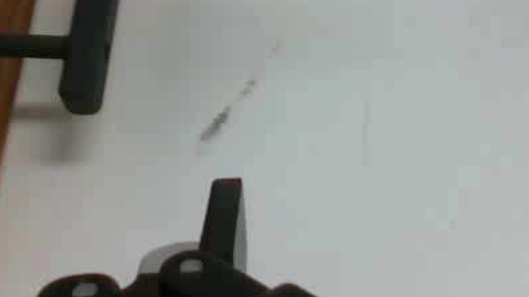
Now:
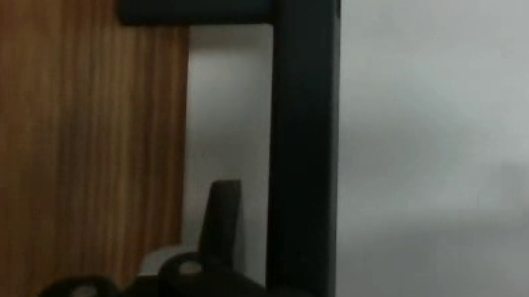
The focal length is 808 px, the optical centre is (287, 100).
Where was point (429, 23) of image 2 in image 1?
out of view
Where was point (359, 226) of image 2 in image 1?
out of view
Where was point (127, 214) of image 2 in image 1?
out of view
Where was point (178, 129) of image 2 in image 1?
out of view
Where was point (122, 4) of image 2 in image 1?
out of view
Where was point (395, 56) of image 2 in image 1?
out of view
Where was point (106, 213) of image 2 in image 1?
out of view
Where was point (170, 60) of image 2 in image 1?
out of view
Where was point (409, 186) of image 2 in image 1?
out of view
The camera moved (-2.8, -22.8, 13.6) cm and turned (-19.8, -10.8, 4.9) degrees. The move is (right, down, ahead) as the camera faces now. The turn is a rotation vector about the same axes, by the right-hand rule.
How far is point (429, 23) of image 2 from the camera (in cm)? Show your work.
Same point in image 1: out of view, so can't triangulate
Depth ≈ 24.7 cm
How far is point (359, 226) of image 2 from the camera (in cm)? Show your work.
Same point in image 1: out of view, so can't triangulate
Depth ≈ 24.4 cm
